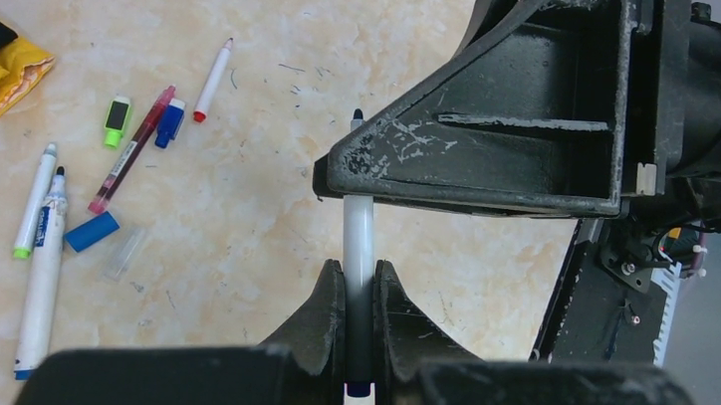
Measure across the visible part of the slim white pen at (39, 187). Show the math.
Actual size: about 8.2 cm
Edges: (19, 258), (52, 143)
Size in pixels = sqrt((52 - 19)^2 + (258 - 143)^2) = 120 px
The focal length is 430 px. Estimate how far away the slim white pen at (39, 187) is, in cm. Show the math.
Depth = focal length * actual size / size in pixels = 430 * 8.2 / 120 = 29.4 cm
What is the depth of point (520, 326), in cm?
40.1
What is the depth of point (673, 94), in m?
0.124
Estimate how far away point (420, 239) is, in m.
0.390
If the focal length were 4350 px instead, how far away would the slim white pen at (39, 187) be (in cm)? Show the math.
Depth = focal length * actual size / size in pixels = 4350 * 8.2 / 120 = 297.2 cm
